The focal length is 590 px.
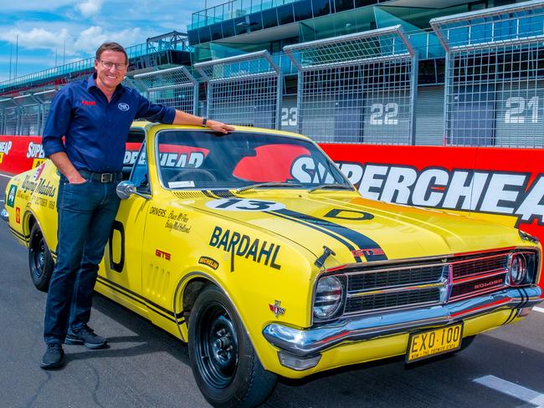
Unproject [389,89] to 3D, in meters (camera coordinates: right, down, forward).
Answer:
(1.59, -1.55, 7.93)

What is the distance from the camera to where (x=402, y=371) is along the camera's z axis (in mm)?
3949

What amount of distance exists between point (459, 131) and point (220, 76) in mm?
4560

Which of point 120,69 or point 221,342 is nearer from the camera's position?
point 221,342

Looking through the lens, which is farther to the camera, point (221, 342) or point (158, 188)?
point (158, 188)

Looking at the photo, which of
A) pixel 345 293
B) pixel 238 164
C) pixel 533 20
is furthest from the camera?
pixel 533 20

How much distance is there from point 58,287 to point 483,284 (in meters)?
2.77

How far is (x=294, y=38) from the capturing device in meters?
35.8

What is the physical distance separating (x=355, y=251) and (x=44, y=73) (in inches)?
2280

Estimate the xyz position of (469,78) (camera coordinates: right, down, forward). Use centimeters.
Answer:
(238, -152, 705)

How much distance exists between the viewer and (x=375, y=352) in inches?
117

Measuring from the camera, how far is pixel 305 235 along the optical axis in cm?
301

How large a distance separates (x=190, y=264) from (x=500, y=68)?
4.96m

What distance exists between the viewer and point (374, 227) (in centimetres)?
329

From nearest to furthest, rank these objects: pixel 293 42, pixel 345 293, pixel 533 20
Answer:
pixel 345 293 < pixel 533 20 < pixel 293 42

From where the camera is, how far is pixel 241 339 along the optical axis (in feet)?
9.90

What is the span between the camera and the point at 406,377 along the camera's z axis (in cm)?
384

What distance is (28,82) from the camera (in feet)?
188

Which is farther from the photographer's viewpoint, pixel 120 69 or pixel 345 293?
pixel 120 69

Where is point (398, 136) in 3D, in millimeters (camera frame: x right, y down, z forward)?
(1708, -908, 7895)

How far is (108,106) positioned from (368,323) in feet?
7.67

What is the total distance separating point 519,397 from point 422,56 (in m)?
11.3

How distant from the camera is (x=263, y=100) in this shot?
380 inches
